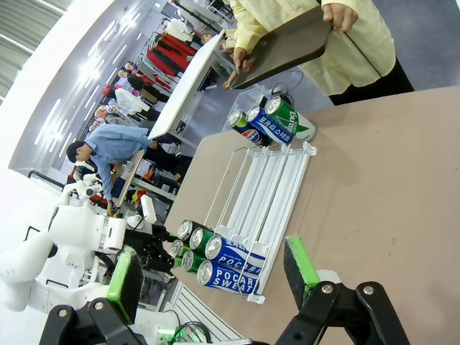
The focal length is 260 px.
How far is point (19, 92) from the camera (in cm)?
288.4
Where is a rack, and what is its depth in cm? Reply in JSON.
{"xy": [256, 221], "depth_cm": 65.5}
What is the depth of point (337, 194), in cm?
49.9
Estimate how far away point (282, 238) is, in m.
0.565
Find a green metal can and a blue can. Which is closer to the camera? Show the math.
Green metal can: pixel (200, 236), depth ≈ 57.1 cm
Blue can: pixel (216, 276), depth ≈ 48.9 cm
Depths: 48.9 < 57.1
Closer to the camera: blue can
